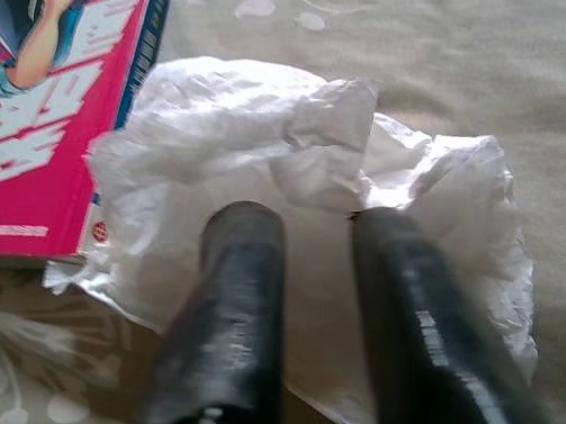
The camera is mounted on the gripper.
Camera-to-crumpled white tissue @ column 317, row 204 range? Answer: 106mm
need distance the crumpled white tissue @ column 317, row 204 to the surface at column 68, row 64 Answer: 115mm
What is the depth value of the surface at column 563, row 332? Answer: 115mm
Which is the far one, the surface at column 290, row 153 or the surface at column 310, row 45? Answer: the surface at column 310, row 45
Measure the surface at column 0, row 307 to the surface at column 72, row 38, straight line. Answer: 98mm
